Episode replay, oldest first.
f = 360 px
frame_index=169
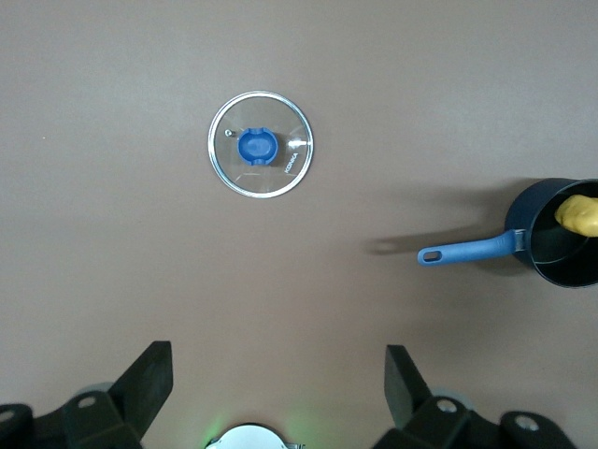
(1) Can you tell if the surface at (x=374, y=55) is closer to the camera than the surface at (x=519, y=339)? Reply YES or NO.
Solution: YES
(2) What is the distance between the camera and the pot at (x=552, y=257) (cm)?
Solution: Roughly 63.3 cm.
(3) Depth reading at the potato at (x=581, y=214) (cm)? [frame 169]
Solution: 52.1 cm or so.
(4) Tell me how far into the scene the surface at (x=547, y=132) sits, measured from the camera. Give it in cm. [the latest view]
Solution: The depth is 59.2 cm.
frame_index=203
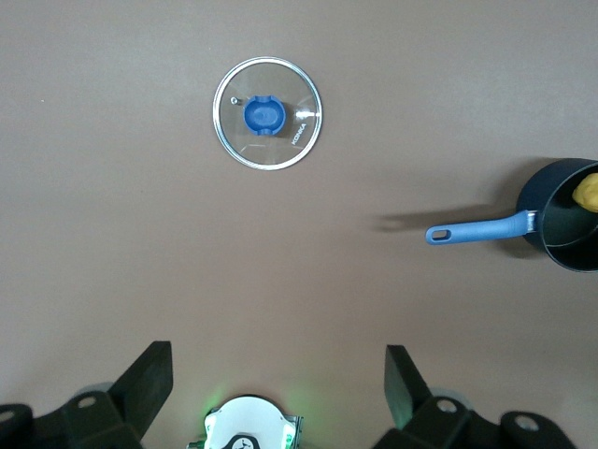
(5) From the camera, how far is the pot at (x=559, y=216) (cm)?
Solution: 60.4 cm.
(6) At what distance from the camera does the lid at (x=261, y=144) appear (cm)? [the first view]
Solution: Roughly 55.1 cm from the viewpoint.
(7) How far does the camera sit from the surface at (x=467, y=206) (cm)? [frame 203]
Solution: Somewhere near 61.1 cm.
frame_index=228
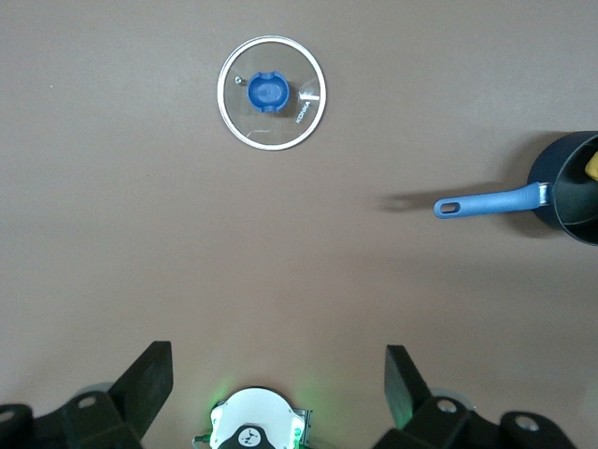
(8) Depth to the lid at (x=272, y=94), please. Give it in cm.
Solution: Looks like 52.8 cm.
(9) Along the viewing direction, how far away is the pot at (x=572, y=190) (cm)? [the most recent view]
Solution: The camera is 58.6 cm from the pot at (x=572, y=190).
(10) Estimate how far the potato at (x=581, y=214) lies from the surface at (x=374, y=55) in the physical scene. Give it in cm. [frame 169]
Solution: 38.9 cm or so.
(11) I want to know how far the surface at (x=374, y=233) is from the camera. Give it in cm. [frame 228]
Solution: Maybe 62.7 cm.
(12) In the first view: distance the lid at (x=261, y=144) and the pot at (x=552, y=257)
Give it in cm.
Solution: Roughly 54.2 cm in a straight line.
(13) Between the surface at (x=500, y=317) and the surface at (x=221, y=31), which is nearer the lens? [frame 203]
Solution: The nearer one is the surface at (x=221, y=31).
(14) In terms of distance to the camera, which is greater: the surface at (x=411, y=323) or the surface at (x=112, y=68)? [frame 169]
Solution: The surface at (x=411, y=323) is further away.
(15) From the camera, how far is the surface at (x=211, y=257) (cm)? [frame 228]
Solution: Looks like 65.2 cm.
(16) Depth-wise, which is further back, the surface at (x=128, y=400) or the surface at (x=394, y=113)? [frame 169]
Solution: The farther one is the surface at (x=394, y=113).
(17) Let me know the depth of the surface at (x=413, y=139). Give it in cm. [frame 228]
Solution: That's 58.5 cm.
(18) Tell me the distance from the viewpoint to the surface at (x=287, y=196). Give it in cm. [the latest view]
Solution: That's 61.8 cm.
